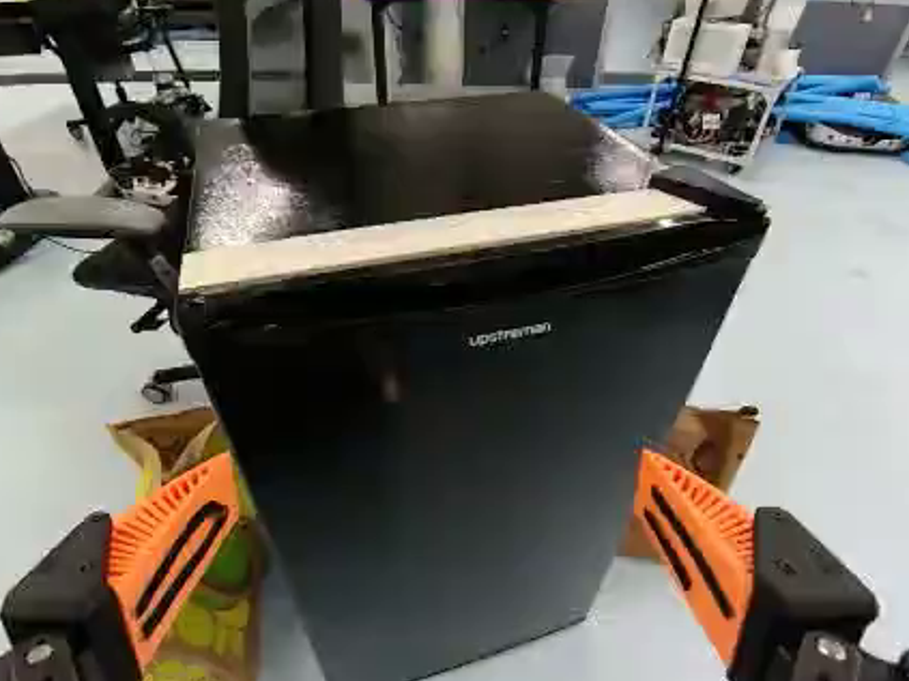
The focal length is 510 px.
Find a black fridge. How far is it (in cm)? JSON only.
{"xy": [445, 312], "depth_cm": 37.7}
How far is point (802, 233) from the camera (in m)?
2.059
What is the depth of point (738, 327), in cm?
159.1
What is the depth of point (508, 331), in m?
0.407
